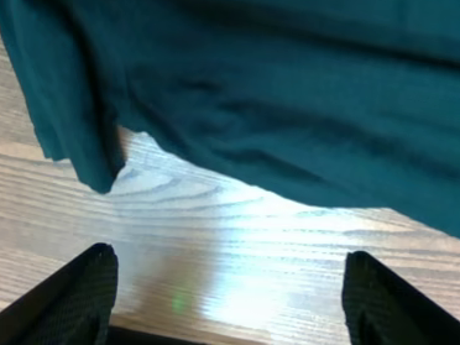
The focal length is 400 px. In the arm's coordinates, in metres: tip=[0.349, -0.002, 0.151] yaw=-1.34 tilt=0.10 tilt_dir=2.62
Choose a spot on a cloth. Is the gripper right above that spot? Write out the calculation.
Cloth: pixel (359, 48)
Spot straight below the gripper: (250, 43)
Gap right in the picture ≈ 0.062 m
Gap up in the picture ≈ -0.001 m
Picture right, in the arm's axes = (cos(yaw), sin(yaw)) = (cos(-1.34), sin(-1.34)) = (0.229, -0.973)
Picture up, in the arm's axes = (-sin(yaw), cos(yaw)) = (0.973, 0.229)
Move = gap right · picture right + gap up · picture up = 0.062 · (0.229, -0.973) + (-0.001) · (0.973, 0.229) = (0.013, -0.061) m
Target = tip + move = (0.349, -0.002) + (0.013, -0.061) = (0.362, -0.063) m
Length of the move = √(0.013² + (-0.061)²) = 0.062 m
Lined up (within 0.02 m)? 0.062 ≥ 0.02, so no
